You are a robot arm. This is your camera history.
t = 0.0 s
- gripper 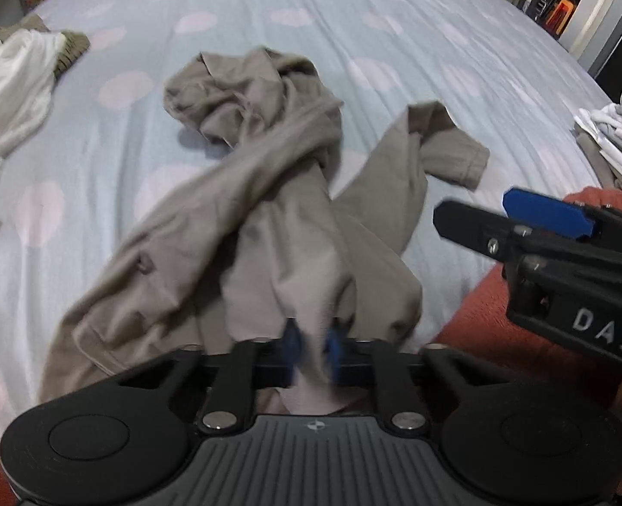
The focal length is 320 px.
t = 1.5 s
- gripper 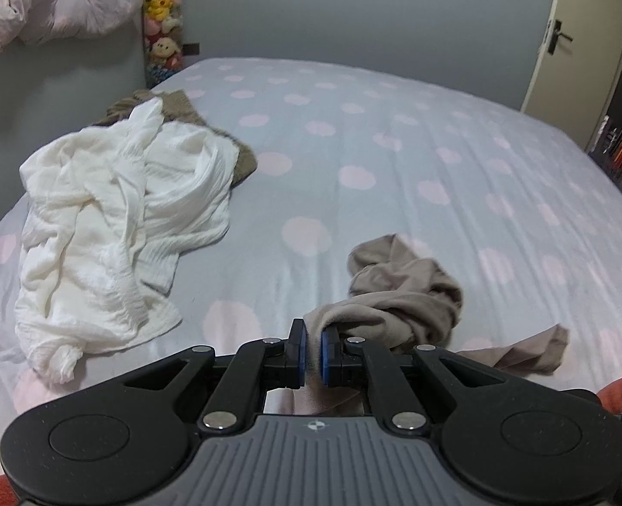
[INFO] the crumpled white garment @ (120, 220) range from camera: 0.342 metres
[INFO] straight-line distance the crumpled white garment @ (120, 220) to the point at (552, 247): 0.709 metres
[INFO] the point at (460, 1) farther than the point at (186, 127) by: 0.831 metres
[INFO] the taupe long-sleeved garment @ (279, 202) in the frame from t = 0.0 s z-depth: 0.196 metres
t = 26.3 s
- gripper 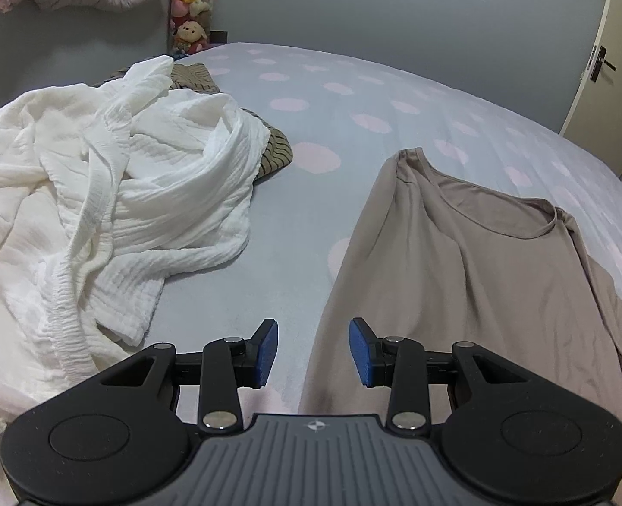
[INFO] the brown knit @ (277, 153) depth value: 0.370 metres
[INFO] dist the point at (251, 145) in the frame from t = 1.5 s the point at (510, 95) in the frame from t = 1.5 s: 1.886 metres
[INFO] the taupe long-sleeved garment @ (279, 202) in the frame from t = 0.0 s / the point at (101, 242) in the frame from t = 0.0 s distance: 0.146 metres
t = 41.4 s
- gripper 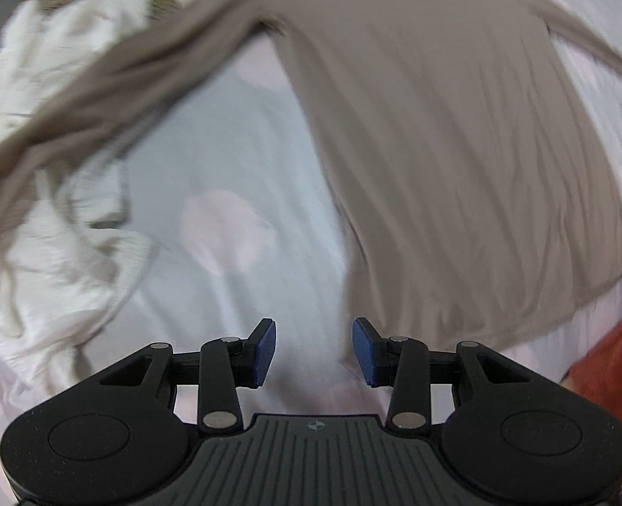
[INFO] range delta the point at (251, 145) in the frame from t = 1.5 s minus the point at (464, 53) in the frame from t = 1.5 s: -0.913 metres
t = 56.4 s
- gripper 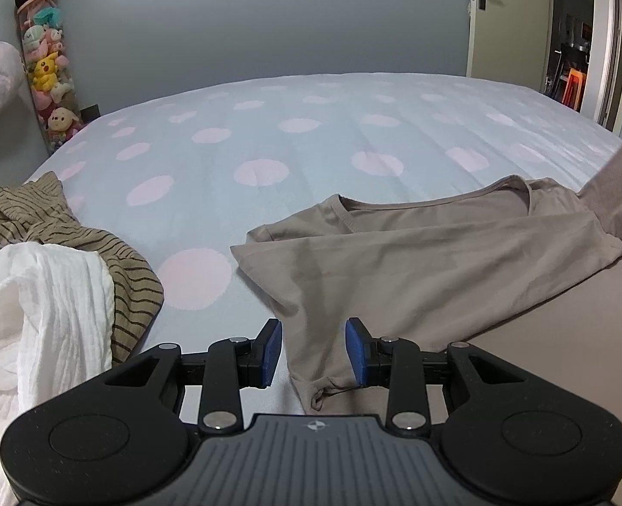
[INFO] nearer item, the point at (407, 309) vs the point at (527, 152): the point at (407, 309)
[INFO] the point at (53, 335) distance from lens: 0.130 metres
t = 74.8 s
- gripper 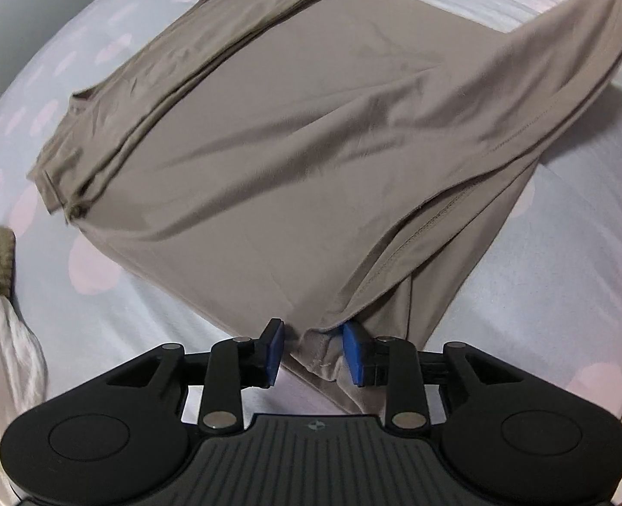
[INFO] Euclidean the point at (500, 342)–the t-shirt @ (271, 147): 0.179 metres
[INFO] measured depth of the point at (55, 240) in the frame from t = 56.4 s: 0.264 metres
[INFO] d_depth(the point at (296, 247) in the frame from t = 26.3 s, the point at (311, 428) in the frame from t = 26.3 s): 0.228 metres
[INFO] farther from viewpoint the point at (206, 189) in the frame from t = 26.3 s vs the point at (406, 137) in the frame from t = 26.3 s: the point at (406, 137) in the frame from t = 26.3 s
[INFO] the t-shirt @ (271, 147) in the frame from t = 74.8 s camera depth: 0.200 metres
